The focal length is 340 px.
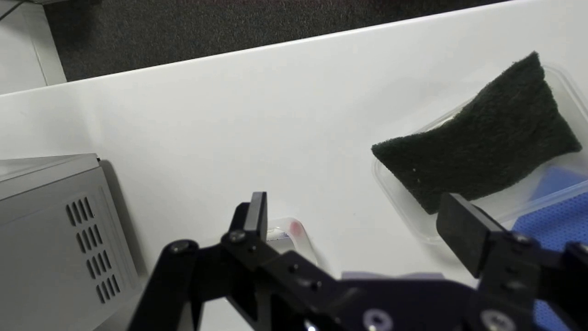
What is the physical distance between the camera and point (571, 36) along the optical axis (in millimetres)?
296

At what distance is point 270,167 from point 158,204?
239 millimetres

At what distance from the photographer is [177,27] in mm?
1457

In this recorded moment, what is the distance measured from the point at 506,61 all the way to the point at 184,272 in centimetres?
35.0

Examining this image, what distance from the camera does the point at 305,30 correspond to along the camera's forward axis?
124.6cm

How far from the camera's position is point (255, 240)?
0.114m

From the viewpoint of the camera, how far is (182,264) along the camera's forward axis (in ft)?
0.321

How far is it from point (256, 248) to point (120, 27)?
1.819 m

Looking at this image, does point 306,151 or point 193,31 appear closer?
point 306,151

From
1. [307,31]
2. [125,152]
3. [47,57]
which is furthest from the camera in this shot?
[47,57]

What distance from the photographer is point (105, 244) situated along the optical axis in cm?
57.9

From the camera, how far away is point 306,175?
0.446 metres

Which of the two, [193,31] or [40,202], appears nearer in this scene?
[40,202]

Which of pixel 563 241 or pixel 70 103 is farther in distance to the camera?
pixel 70 103

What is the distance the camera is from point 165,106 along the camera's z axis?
504mm

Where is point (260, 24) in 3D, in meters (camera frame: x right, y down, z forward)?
(-0.133, -0.552, 1.301)

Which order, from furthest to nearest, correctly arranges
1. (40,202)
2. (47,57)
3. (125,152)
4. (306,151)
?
(47,57) > (125,152) > (40,202) > (306,151)

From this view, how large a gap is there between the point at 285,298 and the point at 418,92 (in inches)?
12.80

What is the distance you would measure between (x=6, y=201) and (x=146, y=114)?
21.7 cm

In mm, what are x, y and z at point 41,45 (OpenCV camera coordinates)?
(-1350, -644, 1791)

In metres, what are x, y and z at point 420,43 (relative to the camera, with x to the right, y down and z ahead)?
(0.129, -0.126, 0.344)

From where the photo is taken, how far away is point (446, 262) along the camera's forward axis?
0.409 metres

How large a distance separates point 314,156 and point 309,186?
44 mm
